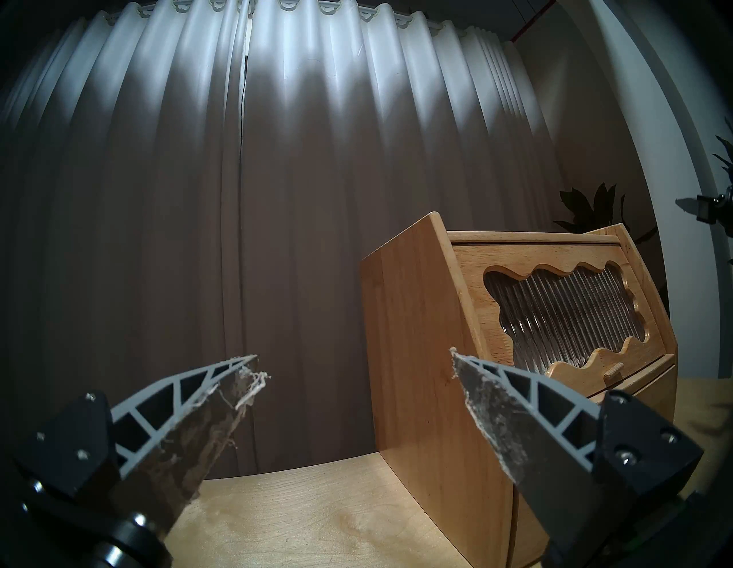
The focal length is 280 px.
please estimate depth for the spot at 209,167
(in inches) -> 40.3
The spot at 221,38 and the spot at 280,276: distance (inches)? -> 47.5
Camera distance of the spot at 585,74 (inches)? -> 53.8
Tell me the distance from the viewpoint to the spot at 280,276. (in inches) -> 41.8
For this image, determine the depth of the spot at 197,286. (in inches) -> 37.5
